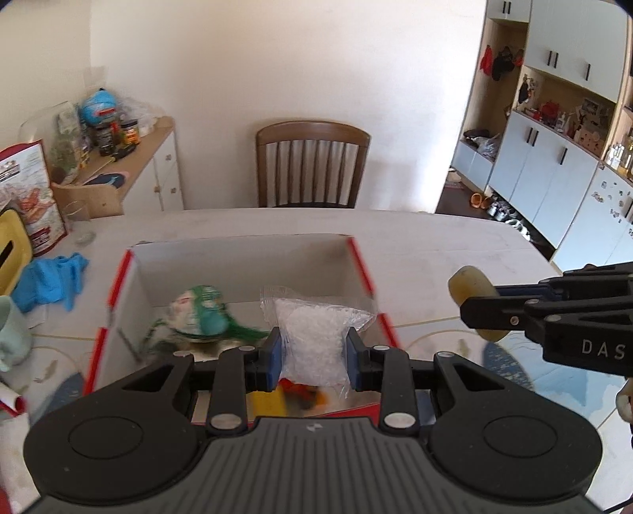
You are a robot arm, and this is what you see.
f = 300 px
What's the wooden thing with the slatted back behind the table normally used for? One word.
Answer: Sitting
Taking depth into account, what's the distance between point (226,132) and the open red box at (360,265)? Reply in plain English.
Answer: Taking depth into account, point (226,132) and the open red box at (360,265) are 96.0 centimetres apart.
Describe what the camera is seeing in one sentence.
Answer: A black gripper holds a clear bag of white stuff over an open red-edged box on a cluttered table, with a chair and white cabinets behind.
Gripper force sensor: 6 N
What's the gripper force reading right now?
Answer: 6 N
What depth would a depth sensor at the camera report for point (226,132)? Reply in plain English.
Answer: The distance between the lens and point (226,132) is 103.9 centimetres.
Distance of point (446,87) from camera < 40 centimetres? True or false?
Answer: False.
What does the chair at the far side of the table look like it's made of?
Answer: Brown wood
